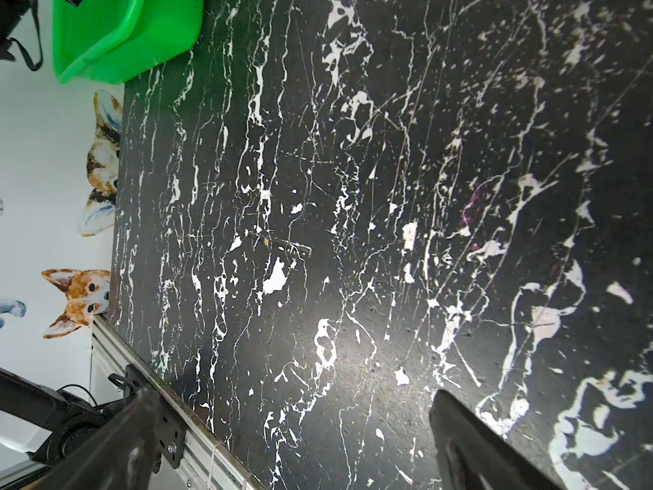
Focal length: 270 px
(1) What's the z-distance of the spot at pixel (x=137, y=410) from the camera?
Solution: 7.2 centimeters
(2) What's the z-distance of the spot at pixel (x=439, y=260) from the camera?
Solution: 21.0 centimeters
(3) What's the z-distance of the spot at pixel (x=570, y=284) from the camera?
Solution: 17.4 centimeters
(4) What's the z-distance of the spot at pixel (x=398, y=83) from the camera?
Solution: 22.6 centimeters
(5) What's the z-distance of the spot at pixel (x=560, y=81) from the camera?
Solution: 17.8 centimeters
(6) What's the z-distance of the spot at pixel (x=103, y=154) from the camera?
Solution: 55.6 centimeters
